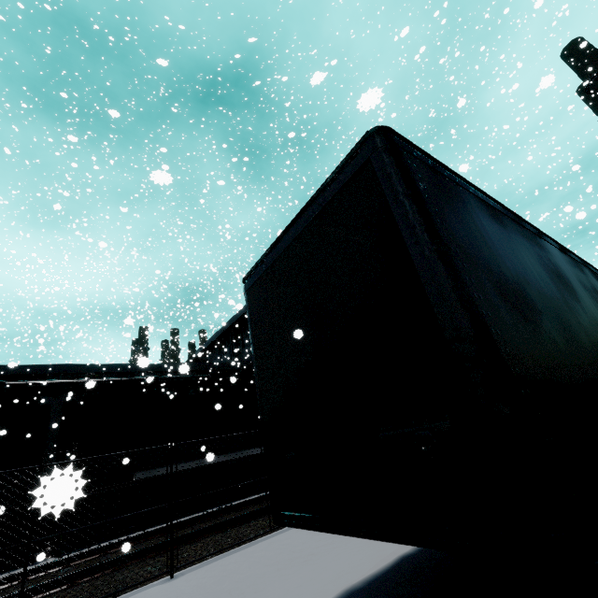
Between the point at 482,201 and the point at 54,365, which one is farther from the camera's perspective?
the point at 54,365

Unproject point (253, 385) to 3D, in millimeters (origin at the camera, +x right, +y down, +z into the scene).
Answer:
(-3732, 7118, 24625)

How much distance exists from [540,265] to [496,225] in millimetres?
860

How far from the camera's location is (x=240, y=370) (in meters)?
33.3

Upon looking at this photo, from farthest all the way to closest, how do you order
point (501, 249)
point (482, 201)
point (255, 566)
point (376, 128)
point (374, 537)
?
point (255, 566), point (482, 201), point (501, 249), point (376, 128), point (374, 537)

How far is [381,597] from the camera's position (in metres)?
2.98

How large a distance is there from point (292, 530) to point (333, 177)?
7454 mm

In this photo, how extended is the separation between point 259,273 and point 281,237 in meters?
0.57

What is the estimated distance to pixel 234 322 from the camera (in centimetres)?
3381

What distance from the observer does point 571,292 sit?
12.1 feet

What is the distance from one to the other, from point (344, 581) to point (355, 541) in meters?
1.82

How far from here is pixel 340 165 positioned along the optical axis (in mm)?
2738

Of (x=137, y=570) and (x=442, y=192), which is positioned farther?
(x=137, y=570)

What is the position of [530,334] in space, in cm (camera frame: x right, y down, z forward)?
(163, 25, 211)

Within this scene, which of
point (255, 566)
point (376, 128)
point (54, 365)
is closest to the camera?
point (376, 128)

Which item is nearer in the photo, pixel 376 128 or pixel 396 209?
pixel 396 209

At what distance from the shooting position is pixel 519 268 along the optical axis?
281 cm

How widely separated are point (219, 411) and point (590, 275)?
1226cm

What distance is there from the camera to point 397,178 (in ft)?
7.29

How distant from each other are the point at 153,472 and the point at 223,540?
4.87m

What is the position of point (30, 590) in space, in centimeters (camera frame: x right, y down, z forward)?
(-459, 497, 511)

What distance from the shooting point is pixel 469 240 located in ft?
7.63

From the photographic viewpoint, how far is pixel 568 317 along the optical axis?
3.01m
